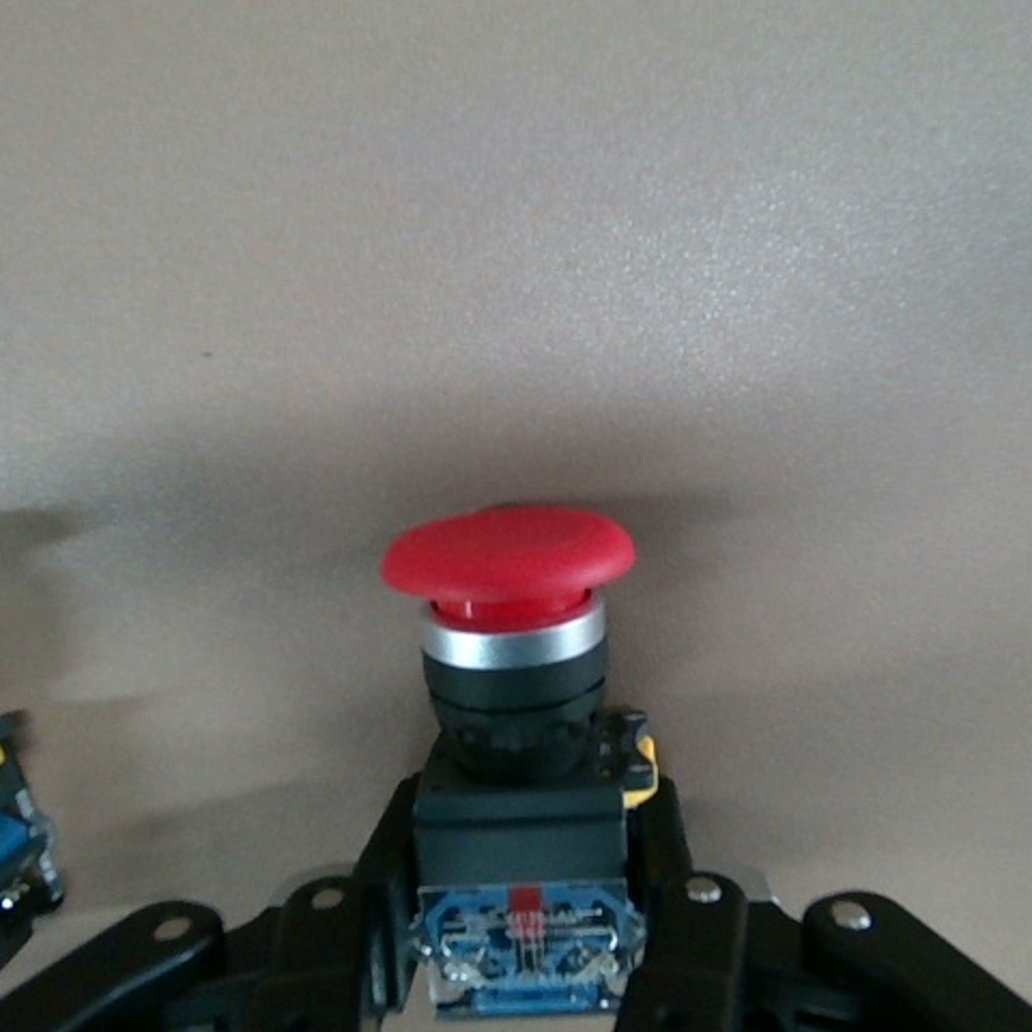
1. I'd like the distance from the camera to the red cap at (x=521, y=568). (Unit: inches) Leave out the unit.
4.8
